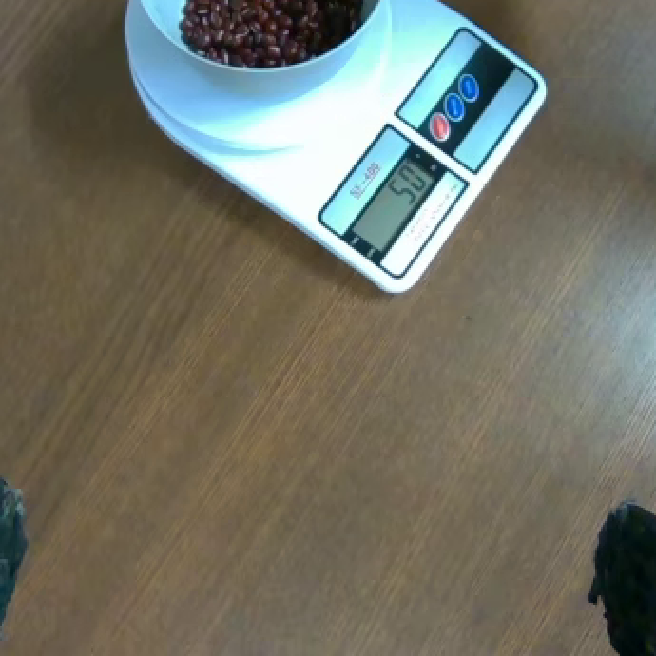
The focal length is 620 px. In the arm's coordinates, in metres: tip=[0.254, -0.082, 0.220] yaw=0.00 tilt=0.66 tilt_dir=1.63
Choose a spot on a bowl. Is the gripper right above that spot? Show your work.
Bowl: pixel (250, 82)
Going straight down, the gripper lands at: (337, 469)
Offset right in the image: about -0.040 m
Offset up in the image: about 0.177 m
Image right, in the arm's axes = (cos(yaw), sin(yaw)) = (cos(0.00), sin(0.00)) = (1.000, 0.000)
Image up, in the arm's axes = (-sin(yaw), cos(yaw)) = (0.000, 1.000)
Move = offset right * image right + offset up * image up = -0.040 * (1.000, 0.000) + 0.177 * (0.000, 1.000) = (-0.040, 0.177) m
New position = tip + move = (0.254, -0.082) + (-0.040, 0.177) = (0.214, 0.095) m
Length of the move = sqrt((-0.040)^2 + 0.177^2) = 0.181 m
Lined up (within 0.02 m)? 0.181 >= 0.02, so no
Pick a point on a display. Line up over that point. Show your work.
Display: pixel (405, 189)
Going straight down, the gripper lands at: (337, 469)
Offset right in the image: about 0.036 m
Offset up in the image: about 0.147 m
Image right, in the arm's axes = (cos(yaw), sin(yaw)) = (cos(0.00), sin(0.00)) = (1.000, 0.000)
Image up, in the arm's axes = (-sin(yaw), cos(yaw)) = (0.000, 1.000)
Move = offset right * image right + offset up * image up = 0.036 * (1.000, 0.000) + 0.147 * (0.000, 1.000) = (0.036, 0.147) m
New position = tip + move = (0.254, -0.082) + (0.036, 0.147) = (0.290, 0.065) m
Length of the move = sqrt(0.036^2 + 0.147^2) = 0.151 m
Lined up already (within 0.02 m)? 0.151 >= 0.02, so no
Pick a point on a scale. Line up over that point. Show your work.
Scale: pixel (367, 158)
Going straight down, the gripper lands at: (337, 469)
Offset right in the image: about 0.016 m
Offset up in the image: about 0.163 m
Image right, in the arm's axes = (cos(yaw), sin(yaw)) = (cos(0.00), sin(0.00)) = (1.000, 0.000)
Image up, in the arm's axes = (-sin(yaw), cos(yaw)) = (0.000, 1.000)
Move = offset right * image right + offset up * image up = 0.016 * (1.000, 0.000) + 0.163 * (0.000, 1.000) = (0.016, 0.163) m
New position = tip + move = (0.254, -0.082) + (0.016, 0.163) = (0.270, 0.081) m
Length of the move = sqrt(0.016^2 + 0.163^2) = 0.164 m
Lined up already (within 0.02 m)? 0.164 >= 0.02, so no
